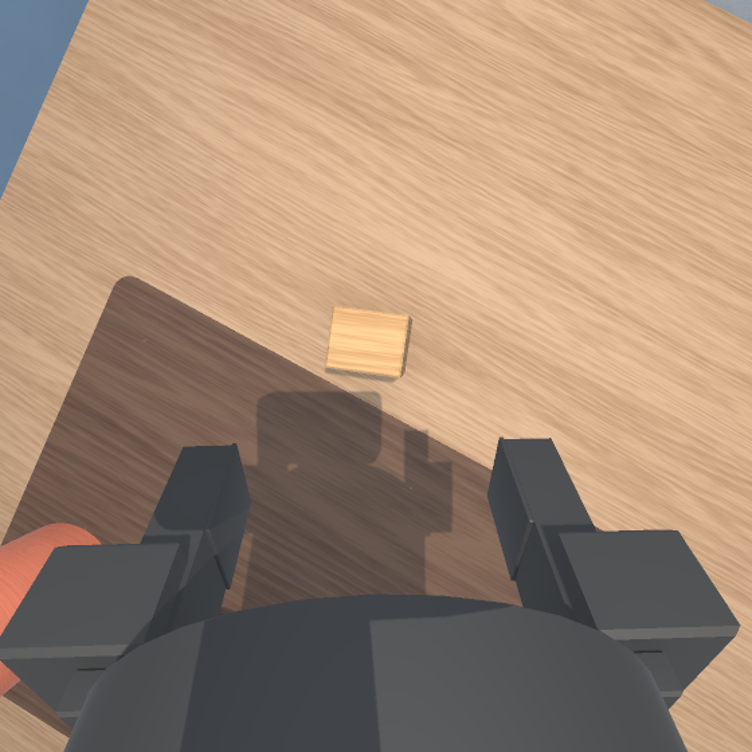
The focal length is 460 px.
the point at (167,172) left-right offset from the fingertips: left 145 mm
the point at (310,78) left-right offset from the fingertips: left 36 mm
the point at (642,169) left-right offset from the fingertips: right 182 mm
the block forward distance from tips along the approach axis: 156 mm
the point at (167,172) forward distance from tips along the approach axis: 286 mm
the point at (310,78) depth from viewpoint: 318 mm
